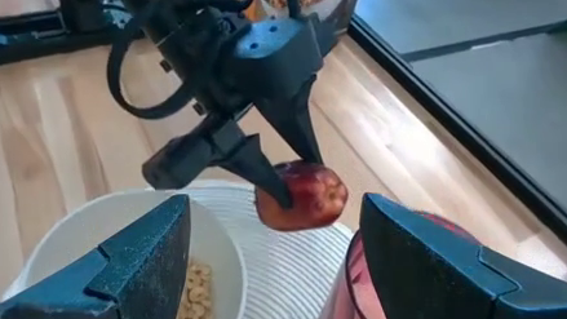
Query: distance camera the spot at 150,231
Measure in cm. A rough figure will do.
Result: 8 centimeters
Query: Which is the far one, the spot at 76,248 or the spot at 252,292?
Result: The spot at 252,292
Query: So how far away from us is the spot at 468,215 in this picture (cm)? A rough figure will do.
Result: 47 centimeters
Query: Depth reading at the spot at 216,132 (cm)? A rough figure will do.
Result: 27 centimeters
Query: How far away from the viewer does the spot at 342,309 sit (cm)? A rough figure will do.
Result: 23 centimeters
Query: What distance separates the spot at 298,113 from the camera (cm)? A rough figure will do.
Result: 32 centimeters
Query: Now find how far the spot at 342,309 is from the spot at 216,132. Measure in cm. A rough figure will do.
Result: 13 centimeters
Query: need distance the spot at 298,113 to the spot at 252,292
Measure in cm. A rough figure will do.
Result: 16 centimeters
